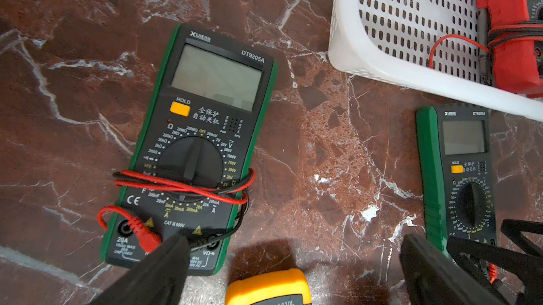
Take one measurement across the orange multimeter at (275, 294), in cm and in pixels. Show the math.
Real span: about 6.6 cm
Opposite edges: (226, 294), (310, 294)
Apparent span = 310 - 226 = 84 px
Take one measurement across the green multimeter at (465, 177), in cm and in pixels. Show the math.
Real span: about 8.1 cm
Opposite edges: (422, 181), (492, 176)
Apparent span = sqrt((492 - 422)^2 + (181 - 176)^2) = 70 px
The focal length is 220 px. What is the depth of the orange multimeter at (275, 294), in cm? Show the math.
Depth = focal length * real span / apparent span = 220 * 6.6 / 84 = 17.3 cm
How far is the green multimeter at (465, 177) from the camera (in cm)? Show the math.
Depth = focal length * real span / apparent span = 220 * 8.1 / 70 = 25.5 cm
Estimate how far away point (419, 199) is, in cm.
25.6
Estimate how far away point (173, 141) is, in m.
0.160
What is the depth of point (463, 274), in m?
0.069
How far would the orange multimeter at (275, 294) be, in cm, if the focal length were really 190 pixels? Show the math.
Depth = focal length * real span / apparent span = 190 * 6.6 / 84 = 14.9 cm
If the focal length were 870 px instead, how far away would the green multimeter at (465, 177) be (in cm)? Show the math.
Depth = focal length * real span / apparent span = 870 * 8.1 / 70 = 100.7 cm
